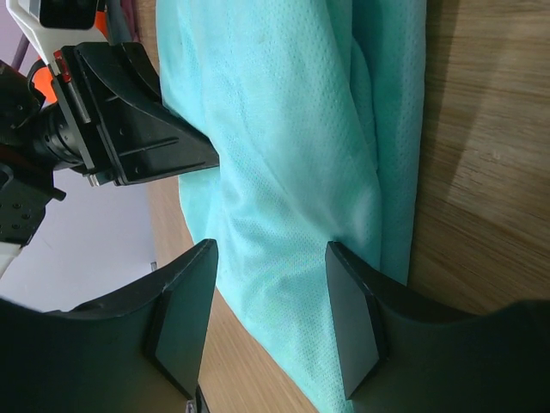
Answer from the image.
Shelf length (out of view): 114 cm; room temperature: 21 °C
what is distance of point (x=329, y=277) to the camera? 140 millimeters from the camera.
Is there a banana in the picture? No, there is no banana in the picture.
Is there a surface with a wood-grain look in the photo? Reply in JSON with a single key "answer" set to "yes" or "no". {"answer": "yes"}
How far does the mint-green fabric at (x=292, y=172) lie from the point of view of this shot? The mint-green fabric at (x=292, y=172) sits about 134 millimeters away.
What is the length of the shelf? The shelf is 114 cm long.
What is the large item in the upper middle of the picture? It is a piece of turquoise cloth.
